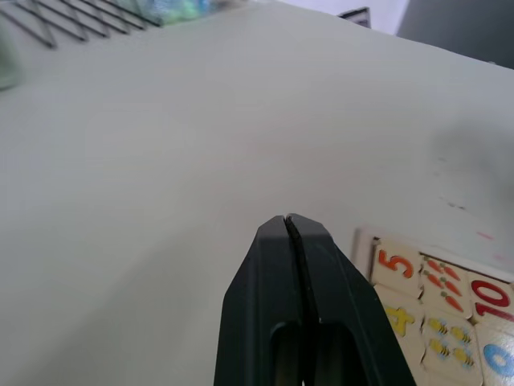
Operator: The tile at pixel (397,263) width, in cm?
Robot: Probably around 2.7 centimetres.
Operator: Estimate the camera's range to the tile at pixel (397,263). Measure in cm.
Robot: 19.3 centimetres or so.
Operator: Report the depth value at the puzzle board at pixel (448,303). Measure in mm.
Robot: Its depth is about 173 millimetres.
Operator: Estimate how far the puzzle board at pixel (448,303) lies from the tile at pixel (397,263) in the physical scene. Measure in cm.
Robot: Just about 3.4 centimetres.
